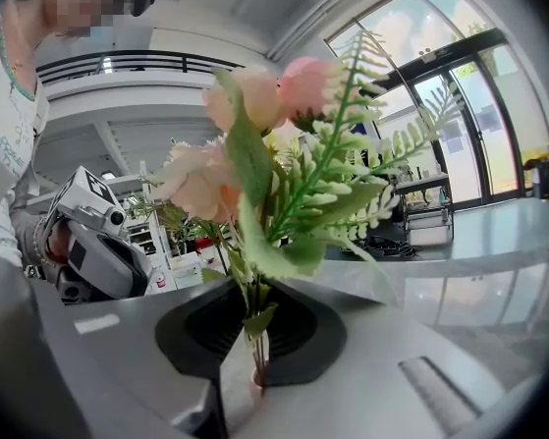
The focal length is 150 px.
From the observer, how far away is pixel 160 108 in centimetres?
113.2

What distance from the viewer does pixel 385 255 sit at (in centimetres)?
159.3

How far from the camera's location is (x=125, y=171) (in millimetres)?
2078

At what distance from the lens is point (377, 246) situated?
1.77m

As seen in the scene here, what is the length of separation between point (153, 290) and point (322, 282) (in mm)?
1606

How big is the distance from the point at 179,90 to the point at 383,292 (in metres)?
2.37

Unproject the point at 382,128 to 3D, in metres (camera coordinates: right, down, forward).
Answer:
(2.191, -1.732, 2.325)

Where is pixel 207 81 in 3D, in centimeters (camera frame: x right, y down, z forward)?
(-82.6, -178.4, 133.2)

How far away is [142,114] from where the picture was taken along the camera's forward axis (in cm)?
107.3

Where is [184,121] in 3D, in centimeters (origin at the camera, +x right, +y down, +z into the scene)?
(-143.0, -156.9, 182.6)

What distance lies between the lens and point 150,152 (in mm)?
2231

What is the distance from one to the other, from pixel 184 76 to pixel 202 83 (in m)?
0.26

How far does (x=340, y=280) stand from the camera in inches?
15.94

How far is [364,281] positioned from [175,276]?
2.15 meters

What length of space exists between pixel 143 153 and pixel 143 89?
5.591ft

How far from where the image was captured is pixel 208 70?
1.63 m

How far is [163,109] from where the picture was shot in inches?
46.01

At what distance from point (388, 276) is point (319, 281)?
19.1 cm
